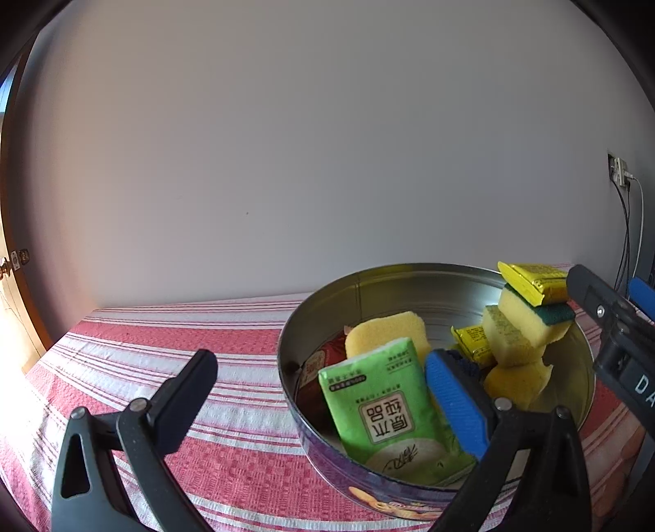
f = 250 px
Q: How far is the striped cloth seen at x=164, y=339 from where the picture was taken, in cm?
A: Maybe 30.9 cm.
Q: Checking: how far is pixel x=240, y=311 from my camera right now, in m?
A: Roughly 0.371 m from the viewpoint.
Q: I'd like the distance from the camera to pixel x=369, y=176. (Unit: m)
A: The camera is 0.329 m from pixel x=369, y=176.
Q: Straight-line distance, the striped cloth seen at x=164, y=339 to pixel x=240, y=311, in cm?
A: Around 12.9 cm.
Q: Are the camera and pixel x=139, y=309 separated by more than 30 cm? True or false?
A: True
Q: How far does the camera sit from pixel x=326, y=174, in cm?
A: Estimated at 33.1 cm.
